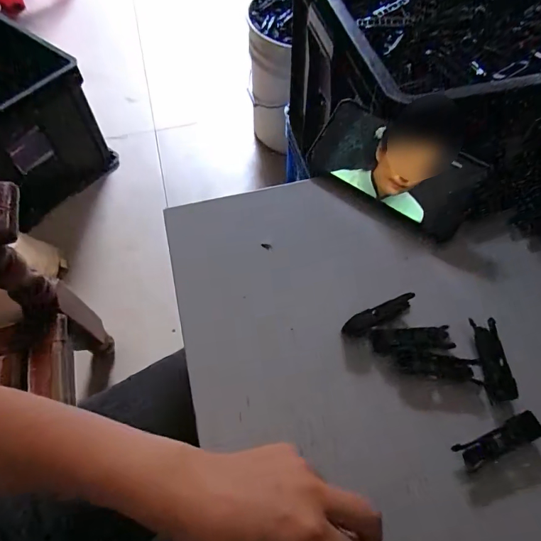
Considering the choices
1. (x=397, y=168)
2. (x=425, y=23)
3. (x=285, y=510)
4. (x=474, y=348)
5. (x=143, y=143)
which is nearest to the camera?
(x=285, y=510)

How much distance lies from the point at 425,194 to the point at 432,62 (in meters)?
0.25

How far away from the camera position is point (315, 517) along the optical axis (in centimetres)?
22.6

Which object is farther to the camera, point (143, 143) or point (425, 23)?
point (143, 143)

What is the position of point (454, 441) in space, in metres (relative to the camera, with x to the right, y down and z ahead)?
(0.134, 0.125, 0.296)

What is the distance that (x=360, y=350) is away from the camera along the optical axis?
0.33 meters

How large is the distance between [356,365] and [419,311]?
0.235 ft

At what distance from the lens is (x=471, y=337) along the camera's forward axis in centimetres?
33.6

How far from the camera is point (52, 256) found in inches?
40.74

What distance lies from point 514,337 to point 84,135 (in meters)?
1.15

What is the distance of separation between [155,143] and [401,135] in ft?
3.55

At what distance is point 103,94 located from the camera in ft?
5.24

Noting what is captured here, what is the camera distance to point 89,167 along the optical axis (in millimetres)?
1206

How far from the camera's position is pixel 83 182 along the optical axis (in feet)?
4.03

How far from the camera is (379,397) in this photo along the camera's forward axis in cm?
31.6

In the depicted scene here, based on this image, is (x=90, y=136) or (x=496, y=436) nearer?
(x=496, y=436)

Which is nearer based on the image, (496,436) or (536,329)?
(496,436)

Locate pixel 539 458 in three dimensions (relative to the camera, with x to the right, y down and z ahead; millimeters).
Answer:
(190, 133, 286)

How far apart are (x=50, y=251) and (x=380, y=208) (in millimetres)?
922

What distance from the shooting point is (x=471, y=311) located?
1.130 feet

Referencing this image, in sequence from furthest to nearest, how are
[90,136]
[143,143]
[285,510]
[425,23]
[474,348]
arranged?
1. [143,143]
2. [90,136]
3. [425,23]
4. [474,348]
5. [285,510]

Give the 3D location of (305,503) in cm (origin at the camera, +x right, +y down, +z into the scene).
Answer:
(2.0, 13.1, 22.9)
